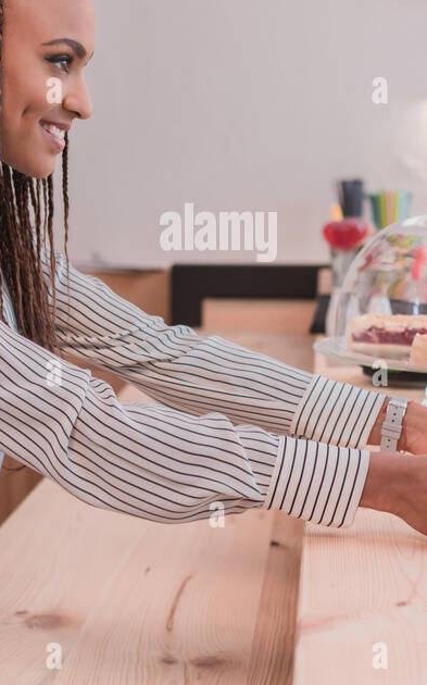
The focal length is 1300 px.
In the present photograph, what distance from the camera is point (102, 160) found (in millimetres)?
3988

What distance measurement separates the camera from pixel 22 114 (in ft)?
3.90

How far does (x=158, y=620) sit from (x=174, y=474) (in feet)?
1.18

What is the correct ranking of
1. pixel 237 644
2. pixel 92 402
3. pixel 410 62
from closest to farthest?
pixel 92 402 → pixel 237 644 → pixel 410 62

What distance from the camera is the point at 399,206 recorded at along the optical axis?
11.5 feet

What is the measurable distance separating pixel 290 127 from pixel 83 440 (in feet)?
9.70

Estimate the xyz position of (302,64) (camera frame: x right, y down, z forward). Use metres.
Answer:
(0.27, -0.84, 3.92)

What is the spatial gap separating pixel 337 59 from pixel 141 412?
2.95 metres

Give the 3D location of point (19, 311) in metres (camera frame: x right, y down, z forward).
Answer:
(-0.21, -0.03, 1.38)

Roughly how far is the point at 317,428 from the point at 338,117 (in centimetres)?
269

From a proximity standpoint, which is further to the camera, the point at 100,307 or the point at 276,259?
the point at 276,259

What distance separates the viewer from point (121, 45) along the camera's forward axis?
3948 millimetres

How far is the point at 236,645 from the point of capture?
1.34 metres

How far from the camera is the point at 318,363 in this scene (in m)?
2.20

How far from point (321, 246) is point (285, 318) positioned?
577mm

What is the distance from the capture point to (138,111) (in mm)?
3973

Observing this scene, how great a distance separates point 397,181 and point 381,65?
13.8 inches

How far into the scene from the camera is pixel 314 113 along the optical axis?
393cm

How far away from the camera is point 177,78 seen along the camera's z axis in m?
3.95

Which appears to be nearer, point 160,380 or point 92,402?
point 92,402

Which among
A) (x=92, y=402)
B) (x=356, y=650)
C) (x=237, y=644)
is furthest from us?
(x=237, y=644)

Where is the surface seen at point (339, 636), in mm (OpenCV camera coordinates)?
(90, 210, 939)

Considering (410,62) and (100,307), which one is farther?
(410,62)
